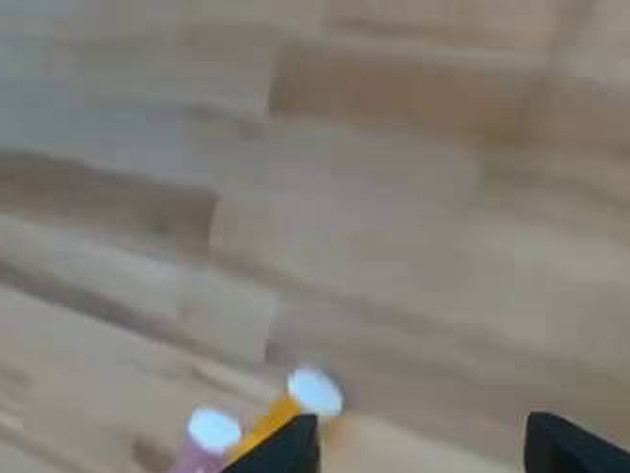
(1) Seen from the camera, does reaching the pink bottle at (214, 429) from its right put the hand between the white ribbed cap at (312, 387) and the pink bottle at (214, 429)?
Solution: yes
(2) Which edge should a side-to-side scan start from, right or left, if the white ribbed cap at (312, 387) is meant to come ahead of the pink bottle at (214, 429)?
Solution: right
